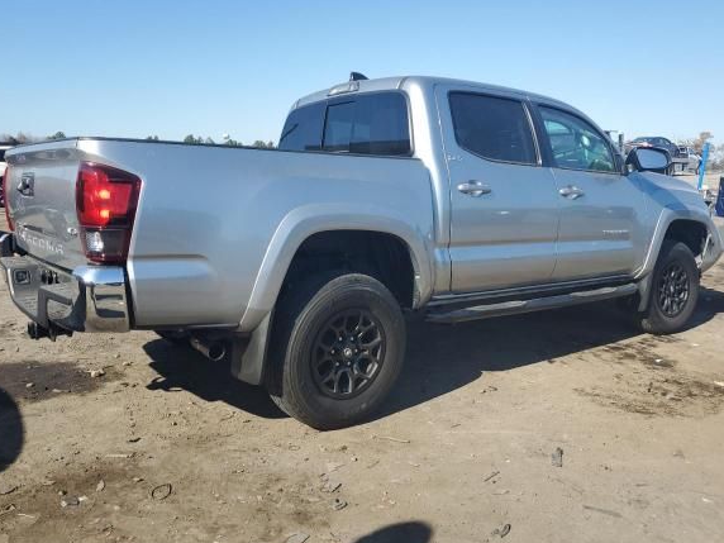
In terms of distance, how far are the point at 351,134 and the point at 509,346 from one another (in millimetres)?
2309

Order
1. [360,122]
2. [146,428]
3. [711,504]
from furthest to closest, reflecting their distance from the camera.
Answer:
[360,122] → [146,428] → [711,504]

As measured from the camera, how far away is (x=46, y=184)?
3.34 meters

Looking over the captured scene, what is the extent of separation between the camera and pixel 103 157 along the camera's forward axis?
2.84 metres

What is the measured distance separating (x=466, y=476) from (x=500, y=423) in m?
0.74

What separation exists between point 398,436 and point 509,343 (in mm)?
2199

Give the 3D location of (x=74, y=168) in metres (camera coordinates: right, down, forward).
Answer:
(-1.37, -0.49, 3.00)

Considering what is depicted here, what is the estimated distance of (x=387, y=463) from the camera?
10.8 ft

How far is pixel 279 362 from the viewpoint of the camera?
3.43 m

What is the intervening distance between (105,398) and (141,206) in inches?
69.1

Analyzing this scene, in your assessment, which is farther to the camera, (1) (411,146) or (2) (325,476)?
(1) (411,146)

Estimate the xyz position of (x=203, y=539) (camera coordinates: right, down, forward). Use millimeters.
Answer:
(-653, 1104, 2593)

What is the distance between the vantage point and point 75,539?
2.57 meters

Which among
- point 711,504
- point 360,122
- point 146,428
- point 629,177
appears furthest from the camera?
point 629,177

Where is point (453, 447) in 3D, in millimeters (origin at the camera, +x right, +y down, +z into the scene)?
(512, 981, 3499)

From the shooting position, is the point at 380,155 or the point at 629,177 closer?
the point at 380,155

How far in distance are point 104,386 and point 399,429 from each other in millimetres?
2032

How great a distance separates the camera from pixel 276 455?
3.37m

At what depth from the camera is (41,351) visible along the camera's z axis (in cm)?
491

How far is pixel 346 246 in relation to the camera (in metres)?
3.80

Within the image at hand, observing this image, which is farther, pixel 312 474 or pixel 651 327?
pixel 651 327

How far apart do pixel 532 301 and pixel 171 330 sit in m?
2.58

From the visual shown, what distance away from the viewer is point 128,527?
2668 mm
